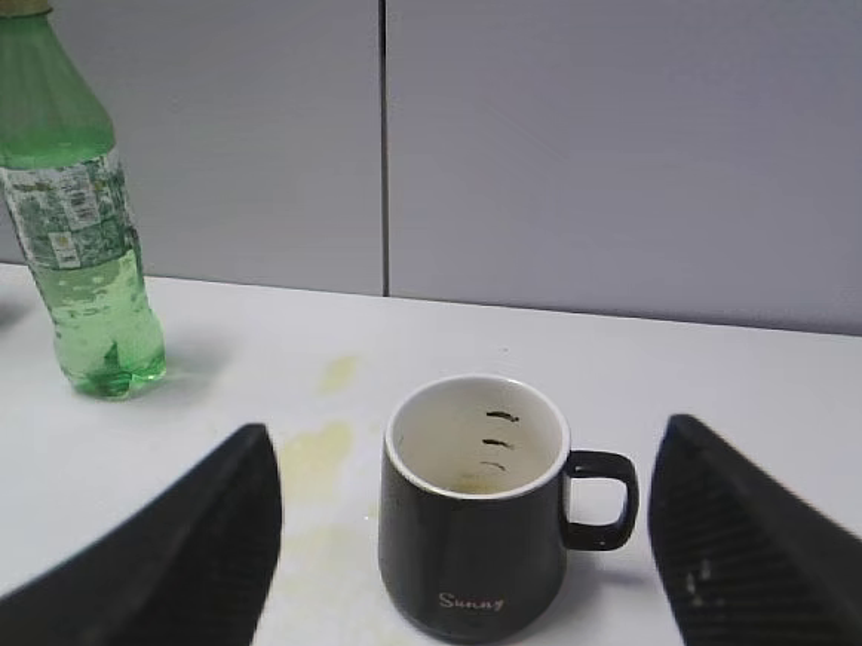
1. The bottle remains still. In the picture, must the mug handle travel down or up to get to it?
up
2. To reach the bottle, which way would the mug handle need to slide across the image, right or left?
left
3. Would a 100 millimetres advance along the gripper axis move the fingertips beyond the level of the bottle? (Y/N)
N.
